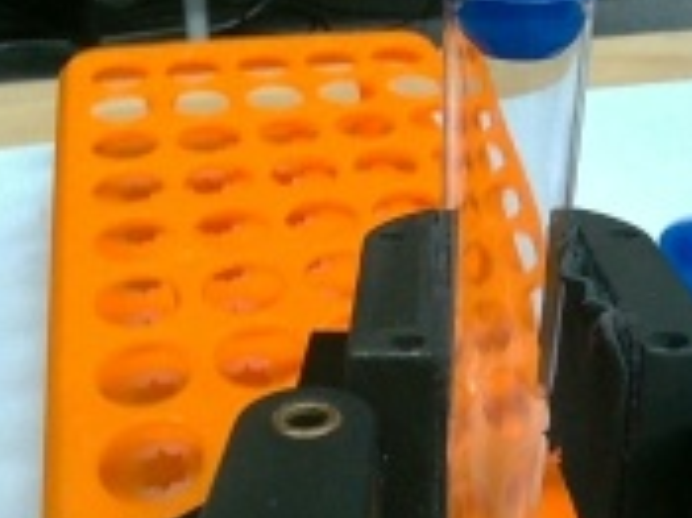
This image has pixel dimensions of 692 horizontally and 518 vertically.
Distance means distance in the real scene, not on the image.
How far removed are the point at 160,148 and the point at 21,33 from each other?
5.925 feet

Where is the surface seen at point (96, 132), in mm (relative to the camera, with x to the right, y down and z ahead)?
(-69, -35, 245)

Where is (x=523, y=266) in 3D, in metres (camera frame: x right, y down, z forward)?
(0.016, 0.001, 0.077)

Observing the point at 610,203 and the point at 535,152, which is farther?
the point at 610,203

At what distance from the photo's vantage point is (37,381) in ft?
0.772

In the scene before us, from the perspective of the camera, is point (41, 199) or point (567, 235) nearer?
point (567, 235)

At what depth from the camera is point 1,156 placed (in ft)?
1.074

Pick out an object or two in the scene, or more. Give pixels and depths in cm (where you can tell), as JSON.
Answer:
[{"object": "upright glass test tube", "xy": [492, 274]}, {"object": "orange rack", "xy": [219, 235], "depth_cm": 21.3}]

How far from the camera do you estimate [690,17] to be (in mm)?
2132

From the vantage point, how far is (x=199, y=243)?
0.206 metres

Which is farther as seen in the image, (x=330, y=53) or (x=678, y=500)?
(x=330, y=53)

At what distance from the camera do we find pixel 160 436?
0.160 m

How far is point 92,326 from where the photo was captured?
0.592ft

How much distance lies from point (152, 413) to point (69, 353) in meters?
0.024

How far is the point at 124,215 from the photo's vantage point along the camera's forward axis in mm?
213

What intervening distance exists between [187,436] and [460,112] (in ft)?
0.347

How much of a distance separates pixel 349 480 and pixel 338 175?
17.0 cm

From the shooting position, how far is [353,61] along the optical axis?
0.291m
